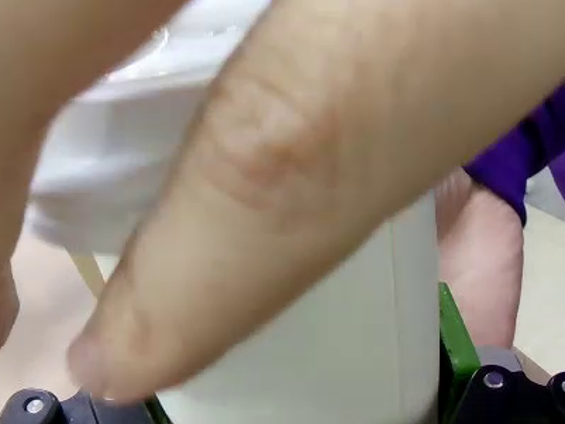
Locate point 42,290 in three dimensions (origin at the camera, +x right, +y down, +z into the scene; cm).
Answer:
(-27.9, 9.6, 55.2)

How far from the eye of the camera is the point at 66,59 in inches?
1.93

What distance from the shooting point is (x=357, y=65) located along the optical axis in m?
0.046

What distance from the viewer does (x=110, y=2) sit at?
1.83 inches

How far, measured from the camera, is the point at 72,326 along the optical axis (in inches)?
18.50

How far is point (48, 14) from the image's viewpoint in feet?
0.145

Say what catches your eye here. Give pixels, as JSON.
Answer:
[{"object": "lid", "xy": [124, 158]}]

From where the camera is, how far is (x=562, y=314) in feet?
4.546

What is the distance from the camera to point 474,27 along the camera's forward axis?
45 millimetres

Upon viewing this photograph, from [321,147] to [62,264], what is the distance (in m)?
0.623

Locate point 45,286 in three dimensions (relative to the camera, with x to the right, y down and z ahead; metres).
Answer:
(-0.278, 0.091, 0.558)

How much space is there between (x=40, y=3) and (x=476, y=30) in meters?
0.043

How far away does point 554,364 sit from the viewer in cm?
124.8

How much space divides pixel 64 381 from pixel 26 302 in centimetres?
18.8
